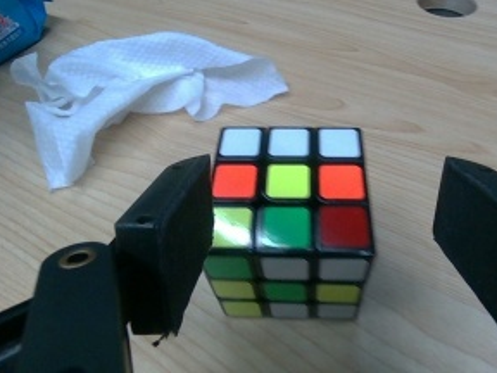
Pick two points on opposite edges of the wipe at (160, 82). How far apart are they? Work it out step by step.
Physical size ≈ 13.1 cm
Edge pixels: (32, 125), (244, 55)
Size in pixels = sqrt((244 - 32)^2 + (125 - 55)^2) = 223 px
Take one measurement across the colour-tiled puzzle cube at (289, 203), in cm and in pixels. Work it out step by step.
Physical size ≈ 7.4 cm
Edge pixels: (289, 128), (289, 316)
Size in pixels = 316 - 128 = 188 px
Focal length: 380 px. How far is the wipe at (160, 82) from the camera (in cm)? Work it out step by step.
Distance = focal length * physical size / size in pixels = 380 * 13.1 / 223 = 22.3 cm
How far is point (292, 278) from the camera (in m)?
0.124
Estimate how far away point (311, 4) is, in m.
0.331
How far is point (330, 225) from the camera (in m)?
0.117
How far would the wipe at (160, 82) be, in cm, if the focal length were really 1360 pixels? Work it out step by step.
Distance = focal length * physical size / size in pixels = 1360 * 13.1 / 223 = 79.9 cm
